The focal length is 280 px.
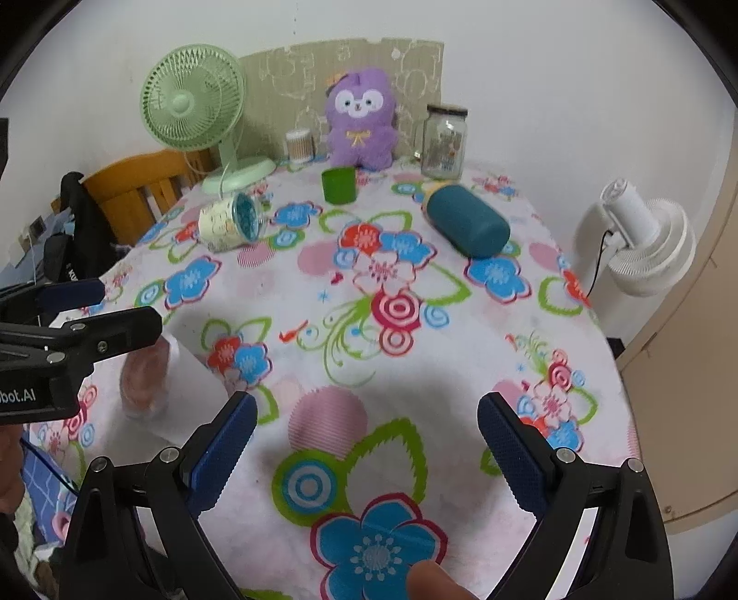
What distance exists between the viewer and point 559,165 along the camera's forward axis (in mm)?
507

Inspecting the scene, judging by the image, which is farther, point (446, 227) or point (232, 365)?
point (446, 227)

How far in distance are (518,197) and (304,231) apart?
0.390 m

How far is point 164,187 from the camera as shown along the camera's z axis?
603 millimetres

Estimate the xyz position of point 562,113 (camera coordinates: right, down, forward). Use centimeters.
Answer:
(45.0, -46.5, 40.9)

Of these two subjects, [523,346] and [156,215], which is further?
[156,215]

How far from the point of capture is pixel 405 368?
0.739ft

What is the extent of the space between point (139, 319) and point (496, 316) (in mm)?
279

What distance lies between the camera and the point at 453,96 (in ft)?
1.468

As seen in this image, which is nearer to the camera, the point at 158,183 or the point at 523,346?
the point at 523,346

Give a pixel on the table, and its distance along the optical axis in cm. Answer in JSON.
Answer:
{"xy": [461, 378], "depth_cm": 21.6}

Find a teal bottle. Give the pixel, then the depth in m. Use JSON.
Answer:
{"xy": [468, 226], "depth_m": 0.290}

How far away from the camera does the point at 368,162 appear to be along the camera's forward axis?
491 mm

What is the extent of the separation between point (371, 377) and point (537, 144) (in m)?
0.656

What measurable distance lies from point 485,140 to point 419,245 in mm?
413

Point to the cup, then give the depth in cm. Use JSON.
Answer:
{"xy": [184, 396], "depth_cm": 14.5}

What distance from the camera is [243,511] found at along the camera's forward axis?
0.489ft

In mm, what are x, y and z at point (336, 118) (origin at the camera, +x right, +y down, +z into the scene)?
(-59, -380, 449)

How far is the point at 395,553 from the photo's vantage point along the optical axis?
132mm

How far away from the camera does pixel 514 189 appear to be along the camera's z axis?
46.1 cm
